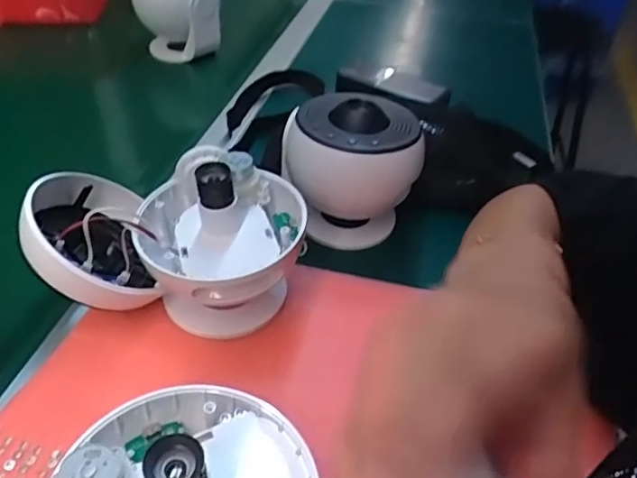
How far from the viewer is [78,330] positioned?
0.405 meters

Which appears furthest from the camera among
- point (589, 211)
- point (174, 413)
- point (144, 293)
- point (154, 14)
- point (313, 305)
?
point (154, 14)

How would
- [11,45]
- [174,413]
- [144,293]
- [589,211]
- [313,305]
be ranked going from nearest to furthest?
1. [174,413]
2. [589,211]
3. [144,293]
4. [313,305]
5. [11,45]

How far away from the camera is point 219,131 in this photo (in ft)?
2.147

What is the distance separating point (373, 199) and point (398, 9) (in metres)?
0.723

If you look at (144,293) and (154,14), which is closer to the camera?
(144,293)

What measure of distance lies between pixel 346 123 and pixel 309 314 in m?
0.157

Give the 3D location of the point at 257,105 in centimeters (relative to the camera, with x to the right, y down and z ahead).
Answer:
(-7.8, -17.1, 72.2)

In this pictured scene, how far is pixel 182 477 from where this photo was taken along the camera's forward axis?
222mm

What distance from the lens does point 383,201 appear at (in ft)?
1.603

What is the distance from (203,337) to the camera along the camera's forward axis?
409mm

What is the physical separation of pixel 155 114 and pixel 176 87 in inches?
4.17

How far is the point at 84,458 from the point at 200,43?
2.184ft

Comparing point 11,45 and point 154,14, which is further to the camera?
point 11,45

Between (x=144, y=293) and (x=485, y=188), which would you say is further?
(x=485, y=188)

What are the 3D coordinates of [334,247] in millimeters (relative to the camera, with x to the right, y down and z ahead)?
(14, 8, 503)

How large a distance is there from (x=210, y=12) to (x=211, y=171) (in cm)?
46.9

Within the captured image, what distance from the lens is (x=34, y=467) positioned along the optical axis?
0.330 metres

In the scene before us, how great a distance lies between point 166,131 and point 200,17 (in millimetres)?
244

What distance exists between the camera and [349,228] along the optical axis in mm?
495

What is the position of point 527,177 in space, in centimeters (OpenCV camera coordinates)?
(20.6, -6.1, 55.5)

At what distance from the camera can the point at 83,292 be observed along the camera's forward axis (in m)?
0.376

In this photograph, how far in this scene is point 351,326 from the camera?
1.366 ft
